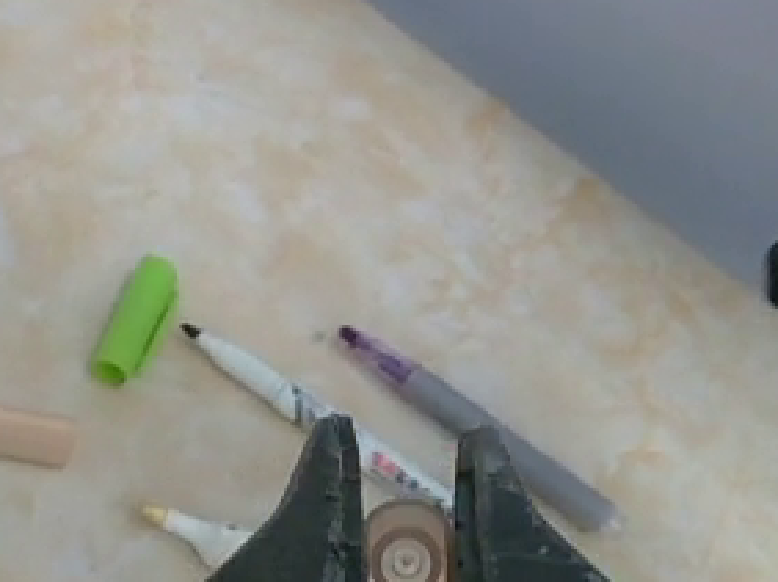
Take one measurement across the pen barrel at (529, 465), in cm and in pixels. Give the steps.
True span ≈ 7.6 cm
Edges: (411, 379), (611, 526)
Span in the image = √((611 - 411)² + (526 - 379)²) = 248 px
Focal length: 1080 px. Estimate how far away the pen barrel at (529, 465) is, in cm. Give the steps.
Distance = focal length · true span / span in the image = 1080 · 7.6 / 248 = 33.1 cm
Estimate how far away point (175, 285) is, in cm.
31.8
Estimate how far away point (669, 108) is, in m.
0.48
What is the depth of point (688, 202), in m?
0.48
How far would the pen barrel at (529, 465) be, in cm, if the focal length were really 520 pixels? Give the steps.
Distance = focal length · true span / span in the image = 520 · 7.6 / 248 = 15.9 cm
